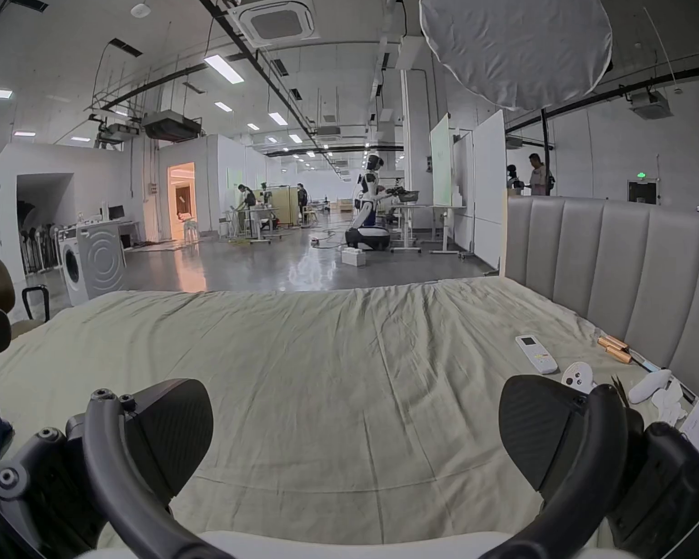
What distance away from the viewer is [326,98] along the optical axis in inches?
251.23

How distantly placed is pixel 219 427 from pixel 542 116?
1.793 m

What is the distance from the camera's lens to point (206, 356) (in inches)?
21.44

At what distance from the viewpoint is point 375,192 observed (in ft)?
12.639

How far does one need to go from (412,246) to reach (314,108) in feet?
18.596

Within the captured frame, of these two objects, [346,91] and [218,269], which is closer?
[218,269]

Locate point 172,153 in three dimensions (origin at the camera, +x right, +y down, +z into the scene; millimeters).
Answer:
(-5299, -3588, 5831)

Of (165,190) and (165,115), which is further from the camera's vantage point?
(165,190)

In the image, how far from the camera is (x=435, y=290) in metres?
0.923

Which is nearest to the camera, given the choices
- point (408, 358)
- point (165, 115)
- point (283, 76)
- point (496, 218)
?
point (408, 358)

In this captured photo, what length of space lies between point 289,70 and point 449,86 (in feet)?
14.598

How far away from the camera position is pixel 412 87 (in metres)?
4.814

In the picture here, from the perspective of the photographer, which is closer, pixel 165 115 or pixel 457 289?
pixel 457 289

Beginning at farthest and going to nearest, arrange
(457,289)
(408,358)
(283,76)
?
(283,76) > (457,289) > (408,358)

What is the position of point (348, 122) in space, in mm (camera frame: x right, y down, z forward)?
(-53, -4681, 6782)

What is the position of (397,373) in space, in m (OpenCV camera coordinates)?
(0.094, 0.191, 0.492)

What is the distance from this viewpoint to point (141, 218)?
5.548 m

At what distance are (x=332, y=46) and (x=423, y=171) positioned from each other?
3991 mm

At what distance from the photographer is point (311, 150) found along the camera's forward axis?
21.947ft

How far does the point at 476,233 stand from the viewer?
3.166 metres

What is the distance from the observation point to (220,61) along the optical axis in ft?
9.412

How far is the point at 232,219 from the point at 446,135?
5.617 meters

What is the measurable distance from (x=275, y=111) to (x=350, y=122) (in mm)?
2301
